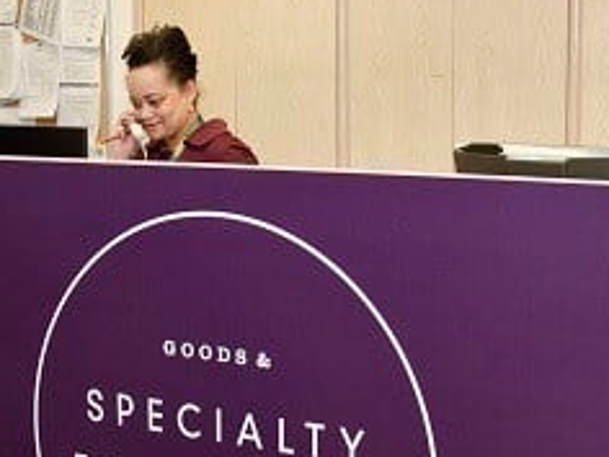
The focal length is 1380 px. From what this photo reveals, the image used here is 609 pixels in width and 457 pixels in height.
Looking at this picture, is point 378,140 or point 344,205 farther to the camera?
point 378,140

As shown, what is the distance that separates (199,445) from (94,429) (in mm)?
311

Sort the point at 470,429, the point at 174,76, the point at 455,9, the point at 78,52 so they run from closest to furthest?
the point at 470,429
the point at 174,76
the point at 455,9
the point at 78,52

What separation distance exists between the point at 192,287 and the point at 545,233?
0.84 meters

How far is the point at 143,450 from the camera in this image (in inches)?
122

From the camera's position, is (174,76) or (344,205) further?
(174,76)

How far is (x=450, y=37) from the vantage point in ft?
15.7

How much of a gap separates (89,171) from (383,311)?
0.81 m

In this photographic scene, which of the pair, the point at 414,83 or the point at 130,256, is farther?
the point at 414,83

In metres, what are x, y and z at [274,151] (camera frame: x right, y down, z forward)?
(-0.11, -0.29, 5.21)

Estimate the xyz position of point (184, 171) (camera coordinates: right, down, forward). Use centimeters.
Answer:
(-26, -12, 298)

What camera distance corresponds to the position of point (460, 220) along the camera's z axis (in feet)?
8.59

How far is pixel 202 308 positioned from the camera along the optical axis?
298 centimetres

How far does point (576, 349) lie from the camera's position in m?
2.51

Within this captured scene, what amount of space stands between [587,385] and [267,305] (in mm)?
721

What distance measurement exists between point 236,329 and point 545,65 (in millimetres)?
2078

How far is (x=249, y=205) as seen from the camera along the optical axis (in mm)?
2895

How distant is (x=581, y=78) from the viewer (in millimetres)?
4541

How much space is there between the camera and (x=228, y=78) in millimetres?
5303

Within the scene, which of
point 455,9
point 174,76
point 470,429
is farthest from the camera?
point 455,9

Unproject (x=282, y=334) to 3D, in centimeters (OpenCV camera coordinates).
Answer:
(-5, 22, 286)

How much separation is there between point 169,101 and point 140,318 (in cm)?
79

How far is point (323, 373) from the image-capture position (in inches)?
111
